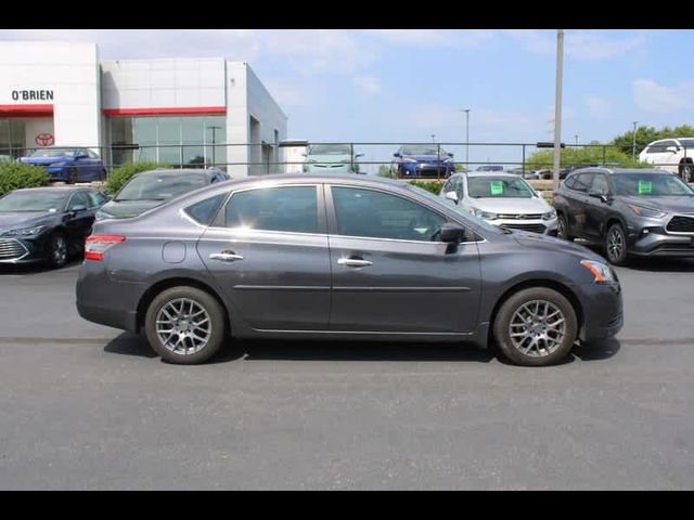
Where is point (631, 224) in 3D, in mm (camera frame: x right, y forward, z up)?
(4751, 11500, 588)

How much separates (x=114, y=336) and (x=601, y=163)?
22543 millimetres

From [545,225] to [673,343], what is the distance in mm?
6009

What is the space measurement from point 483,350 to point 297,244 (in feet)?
6.58

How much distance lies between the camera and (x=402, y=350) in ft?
20.8

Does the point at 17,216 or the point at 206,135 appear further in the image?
the point at 206,135

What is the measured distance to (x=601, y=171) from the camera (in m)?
13.4

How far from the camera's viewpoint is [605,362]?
5961 millimetres

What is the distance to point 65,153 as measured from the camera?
2381 cm

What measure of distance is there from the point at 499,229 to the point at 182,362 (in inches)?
118

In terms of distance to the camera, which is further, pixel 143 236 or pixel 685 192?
pixel 685 192

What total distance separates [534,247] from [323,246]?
5.84 ft

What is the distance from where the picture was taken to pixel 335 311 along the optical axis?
18.8 ft

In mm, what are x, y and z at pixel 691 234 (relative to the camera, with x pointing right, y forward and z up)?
(5571, 11148, 412)

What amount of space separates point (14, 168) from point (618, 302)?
1862cm

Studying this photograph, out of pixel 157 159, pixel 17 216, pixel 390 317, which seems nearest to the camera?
pixel 390 317

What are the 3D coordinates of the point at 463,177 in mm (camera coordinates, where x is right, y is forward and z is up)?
(2444, 14445, 1739)

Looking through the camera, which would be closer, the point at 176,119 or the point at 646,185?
the point at 646,185

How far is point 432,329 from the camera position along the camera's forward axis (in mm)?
5754

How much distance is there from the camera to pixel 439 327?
575 cm

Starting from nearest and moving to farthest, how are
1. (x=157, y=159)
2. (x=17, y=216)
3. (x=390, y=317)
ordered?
1. (x=390, y=317)
2. (x=17, y=216)
3. (x=157, y=159)

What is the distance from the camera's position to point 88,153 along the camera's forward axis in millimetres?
24672

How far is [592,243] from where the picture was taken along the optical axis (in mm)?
13227
